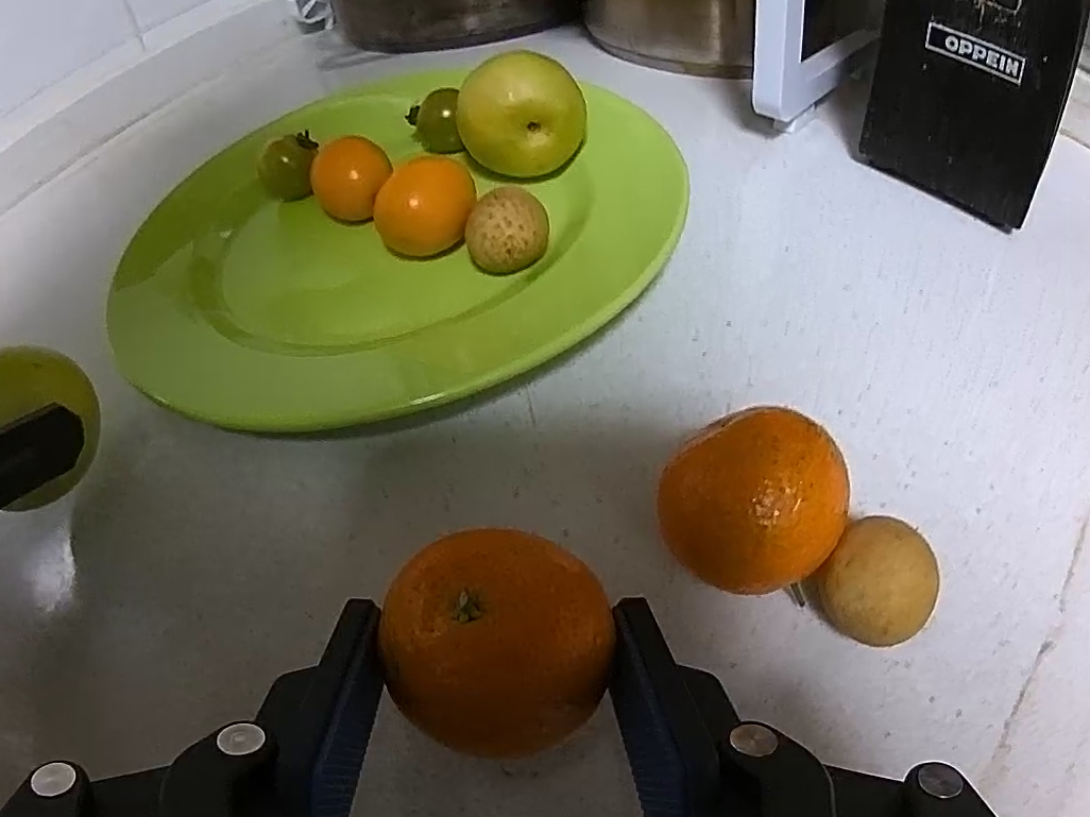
Panning which way, right or left, would carry the apple at (x=9, y=378) out of view before it ever reaches the centre?
right

Which side of the small tan fruit at (x=880, y=580) needs a block so the apple at (x=9, y=378) can't slide sideways into it, right or left, from the camera's view?
left

Working up from the photo's lower edge, would the apple at (x=9, y=378) be met sooner than the orange at (x=497, y=639)?
no

Reading the image from its top edge downward, does the orange at (x=497, y=639) come after the apple at (x=9, y=378)?
yes

Which side of the small tan fruit at (x=880, y=580), left or right as the camera sees it, would you poke so that it slides farther from the orange at (x=497, y=639)?
left

